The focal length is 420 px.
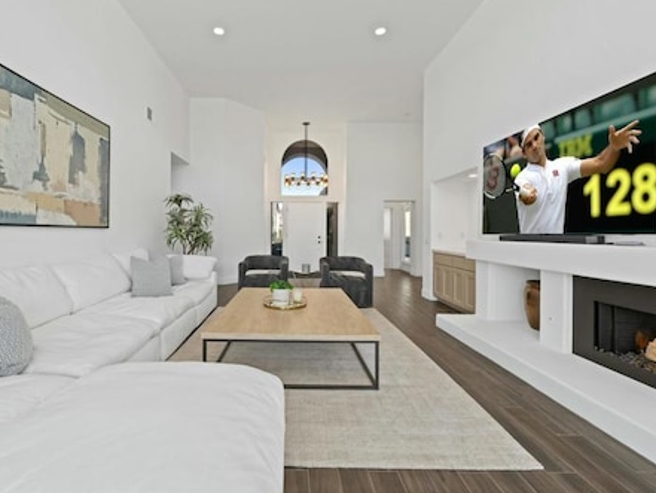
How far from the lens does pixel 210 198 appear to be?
319 inches

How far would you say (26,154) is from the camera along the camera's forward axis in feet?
9.44

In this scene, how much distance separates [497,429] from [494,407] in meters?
0.34

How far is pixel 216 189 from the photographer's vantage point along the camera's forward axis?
8114 mm

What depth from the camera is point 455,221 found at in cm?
699

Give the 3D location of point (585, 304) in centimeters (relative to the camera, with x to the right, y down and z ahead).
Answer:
(183, 42, 327)

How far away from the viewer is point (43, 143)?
311 centimetres

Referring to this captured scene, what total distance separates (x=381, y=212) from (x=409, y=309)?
14.1 ft

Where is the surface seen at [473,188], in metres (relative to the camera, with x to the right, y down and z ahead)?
(2.25, -0.92, 6.90)

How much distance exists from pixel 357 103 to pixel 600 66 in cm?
566

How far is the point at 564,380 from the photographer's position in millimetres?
2813

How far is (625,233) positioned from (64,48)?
4.55m

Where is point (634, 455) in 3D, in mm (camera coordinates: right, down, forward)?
(1447, 995, 2202)

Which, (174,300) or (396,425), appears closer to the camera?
(396,425)

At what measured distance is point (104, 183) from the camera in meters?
4.24

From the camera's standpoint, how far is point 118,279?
385 centimetres

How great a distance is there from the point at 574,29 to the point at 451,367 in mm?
2854

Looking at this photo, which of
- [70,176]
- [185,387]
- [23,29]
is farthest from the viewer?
[70,176]

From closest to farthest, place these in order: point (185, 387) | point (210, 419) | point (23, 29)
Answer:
point (210, 419) < point (185, 387) < point (23, 29)

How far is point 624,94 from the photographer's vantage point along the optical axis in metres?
2.96

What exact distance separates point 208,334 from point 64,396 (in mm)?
1238

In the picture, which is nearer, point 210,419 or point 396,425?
point 210,419

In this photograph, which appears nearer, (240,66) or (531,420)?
(531,420)
